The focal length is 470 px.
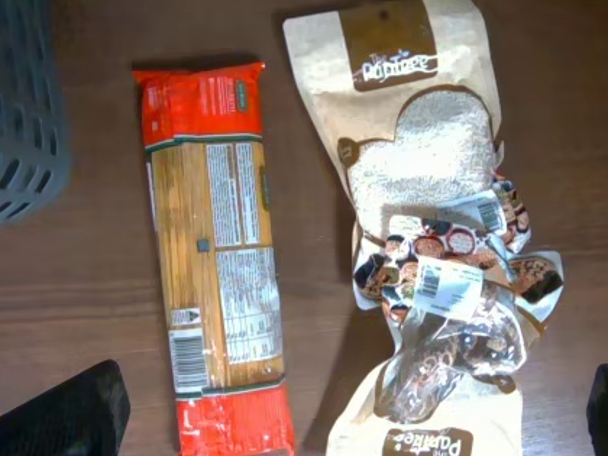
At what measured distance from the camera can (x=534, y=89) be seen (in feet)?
1.262

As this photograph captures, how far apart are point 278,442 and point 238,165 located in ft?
0.663

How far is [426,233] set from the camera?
338 mm

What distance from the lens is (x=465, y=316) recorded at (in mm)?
334

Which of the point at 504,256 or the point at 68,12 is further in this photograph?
the point at 68,12

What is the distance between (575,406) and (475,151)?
234 mm

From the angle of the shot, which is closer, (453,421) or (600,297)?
(453,421)

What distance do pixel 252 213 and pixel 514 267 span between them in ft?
0.668

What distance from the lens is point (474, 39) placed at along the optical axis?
1.183ft

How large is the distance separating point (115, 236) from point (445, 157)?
0.262 m

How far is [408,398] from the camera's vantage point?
13.43 inches

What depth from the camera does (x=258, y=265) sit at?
350 millimetres

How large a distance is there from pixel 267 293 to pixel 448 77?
222 millimetres

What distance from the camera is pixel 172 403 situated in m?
0.377

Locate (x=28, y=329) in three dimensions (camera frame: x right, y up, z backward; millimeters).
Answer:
(-205, -75, -379)

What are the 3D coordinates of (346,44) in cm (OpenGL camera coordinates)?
(3.4, 14.4, -36.3)

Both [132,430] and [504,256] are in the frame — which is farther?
[132,430]

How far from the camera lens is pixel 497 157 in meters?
0.360

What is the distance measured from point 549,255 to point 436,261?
0.101 m

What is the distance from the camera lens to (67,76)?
38.5 centimetres

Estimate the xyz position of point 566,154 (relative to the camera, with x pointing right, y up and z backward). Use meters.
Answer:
(0.229, 0.064, -0.383)
